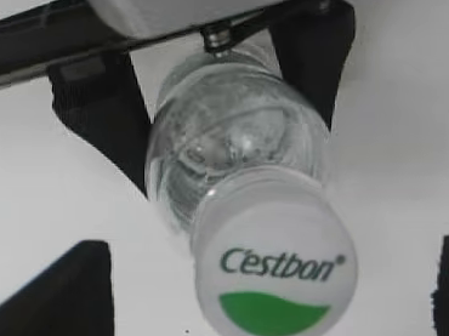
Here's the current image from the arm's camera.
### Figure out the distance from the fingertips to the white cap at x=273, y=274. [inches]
Distance is 0.4 inches.

